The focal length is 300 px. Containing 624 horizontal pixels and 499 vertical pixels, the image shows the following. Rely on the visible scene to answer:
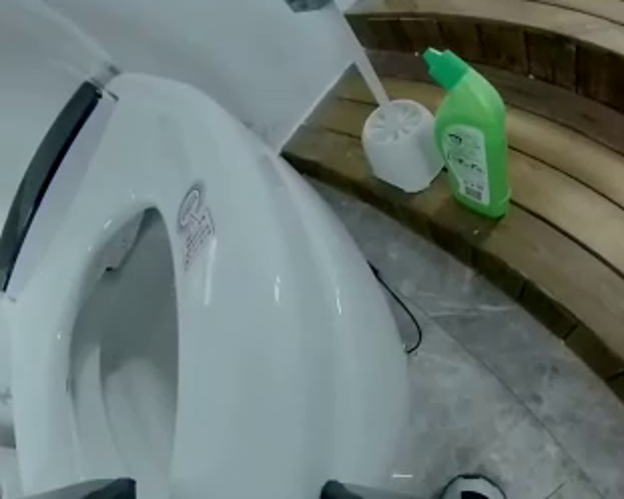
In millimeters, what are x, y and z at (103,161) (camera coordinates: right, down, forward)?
(-214, -108, 281)

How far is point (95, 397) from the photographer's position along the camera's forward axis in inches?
10.85

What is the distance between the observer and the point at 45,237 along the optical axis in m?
0.280

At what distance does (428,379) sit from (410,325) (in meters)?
0.095

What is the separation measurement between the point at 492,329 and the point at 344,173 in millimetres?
374

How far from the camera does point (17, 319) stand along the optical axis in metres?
0.279

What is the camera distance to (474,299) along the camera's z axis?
1.599 feet

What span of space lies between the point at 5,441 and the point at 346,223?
1.227 metres

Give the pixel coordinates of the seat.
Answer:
(237, 289)

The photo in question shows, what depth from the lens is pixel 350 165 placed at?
0.614 metres

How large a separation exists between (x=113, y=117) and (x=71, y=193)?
9.9 centimetres

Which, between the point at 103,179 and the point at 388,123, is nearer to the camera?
the point at 103,179

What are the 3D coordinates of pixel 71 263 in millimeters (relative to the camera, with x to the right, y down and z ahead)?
(-271, 2, 279)

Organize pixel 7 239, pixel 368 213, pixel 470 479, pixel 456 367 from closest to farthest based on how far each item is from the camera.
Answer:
pixel 7 239, pixel 470 479, pixel 456 367, pixel 368 213

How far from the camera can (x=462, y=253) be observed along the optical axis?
1.611ft

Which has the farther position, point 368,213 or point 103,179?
point 368,213

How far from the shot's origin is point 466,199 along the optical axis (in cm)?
44.2

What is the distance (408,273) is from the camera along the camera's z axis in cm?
56.3
